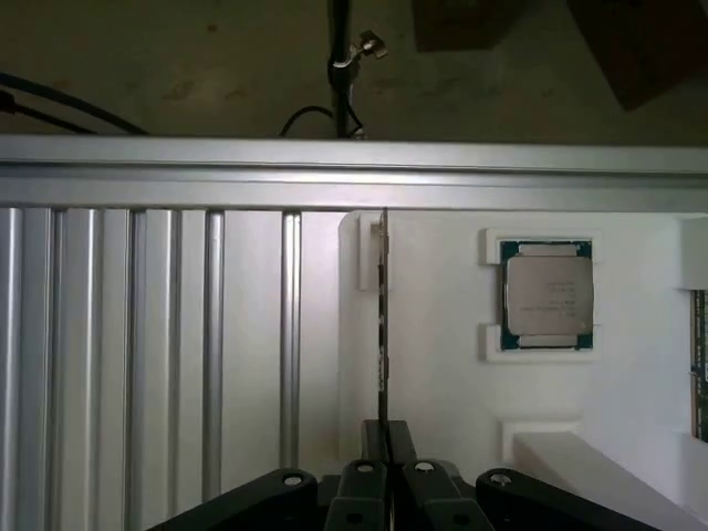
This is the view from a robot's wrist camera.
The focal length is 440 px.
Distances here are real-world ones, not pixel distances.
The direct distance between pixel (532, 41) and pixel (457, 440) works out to 46 inches.
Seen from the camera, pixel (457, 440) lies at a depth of 8 inches.
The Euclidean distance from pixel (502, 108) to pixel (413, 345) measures 40 inches.
